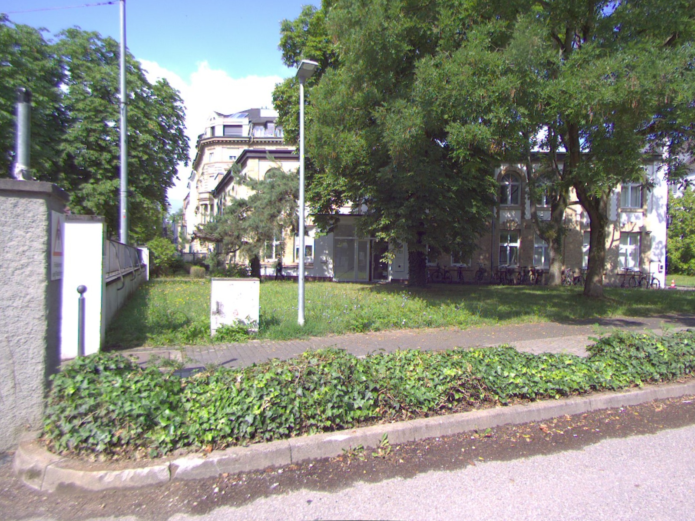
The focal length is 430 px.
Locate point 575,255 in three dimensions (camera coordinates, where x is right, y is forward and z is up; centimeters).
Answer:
(1395, 2583, 28)

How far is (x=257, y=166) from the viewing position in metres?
27.5

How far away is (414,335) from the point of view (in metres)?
7.65

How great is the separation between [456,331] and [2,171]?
14345mm

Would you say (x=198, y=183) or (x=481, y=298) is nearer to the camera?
(x=481, y=298)

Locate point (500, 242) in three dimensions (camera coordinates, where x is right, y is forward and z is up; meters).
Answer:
(9.47, 26.36, 1.10)

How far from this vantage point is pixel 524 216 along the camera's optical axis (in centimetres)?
2621

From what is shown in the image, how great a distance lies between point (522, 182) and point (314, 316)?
22.3 metres

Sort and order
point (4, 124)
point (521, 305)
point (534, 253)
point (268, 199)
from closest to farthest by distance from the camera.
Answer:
1. point (521, 305)
2. point (4, 124)
3. point (268, 199)
4. point (534, 253)

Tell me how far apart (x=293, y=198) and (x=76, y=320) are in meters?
16.8

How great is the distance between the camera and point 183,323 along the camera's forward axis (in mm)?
7763

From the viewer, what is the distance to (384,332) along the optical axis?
8081 mm

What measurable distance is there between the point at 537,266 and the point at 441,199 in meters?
16.3

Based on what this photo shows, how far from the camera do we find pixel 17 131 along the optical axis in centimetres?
1385

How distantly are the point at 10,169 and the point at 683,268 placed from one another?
49.5m

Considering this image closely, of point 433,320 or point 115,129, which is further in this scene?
point 433,320

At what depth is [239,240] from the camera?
66.3 feet

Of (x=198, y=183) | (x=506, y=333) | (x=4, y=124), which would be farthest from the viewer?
(x=198, y=183)

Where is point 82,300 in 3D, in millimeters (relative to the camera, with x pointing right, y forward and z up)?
(-2062, 3381, -302)

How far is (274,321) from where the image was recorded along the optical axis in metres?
7.67

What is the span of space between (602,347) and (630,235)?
25330mm

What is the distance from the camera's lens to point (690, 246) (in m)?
36.4

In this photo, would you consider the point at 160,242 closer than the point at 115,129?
No
